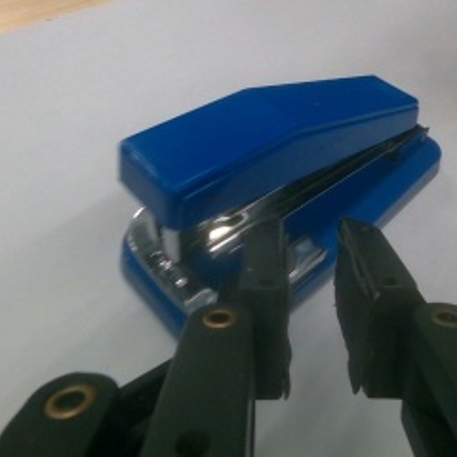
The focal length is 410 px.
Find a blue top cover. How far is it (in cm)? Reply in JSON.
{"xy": [204, 162], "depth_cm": 9.2}
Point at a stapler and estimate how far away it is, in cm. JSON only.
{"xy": [307, 155], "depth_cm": 11.6}
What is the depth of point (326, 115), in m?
0.12
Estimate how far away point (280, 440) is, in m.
0.11
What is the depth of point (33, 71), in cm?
20.4
